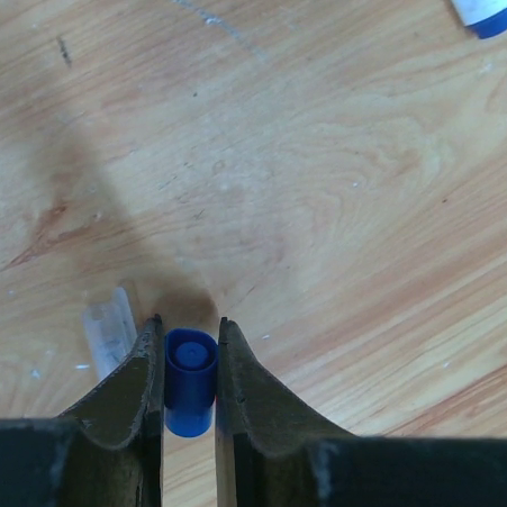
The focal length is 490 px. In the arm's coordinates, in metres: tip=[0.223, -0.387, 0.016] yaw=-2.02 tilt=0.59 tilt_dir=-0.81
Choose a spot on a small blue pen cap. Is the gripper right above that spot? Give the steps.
Small blue pen cap: at (189, 388)
Spot straight below the gripper: (191, 323)
Gap right in the image ≈ -0.007 m
Gap up in the image ≈ -0.003 m
Image right, in the arm's axes = (cos(yaw), sin(yaw)) = (cos(-2.02), sin(-2.02)) = (-0.434, -0.901)
Image up, in the arm's axes = (-sin(yaw), cos(yaw)) = (0.901, -0.434)
Move = gap right × image right + gap up × image up = -0.007 × (-0.434, -0.901) + (-0.003) × (0.901, -0.434) = (0.000, 0.008) m
Target = tip + move = (0.223, -0.387) + (0.000, 0.008) = (0.223, -0.379) m
Distance to move = √(0.000² + 0.008²) = 0.008 m
Lined up (within 0.02 m)? 0.008 < 0.02, so yes
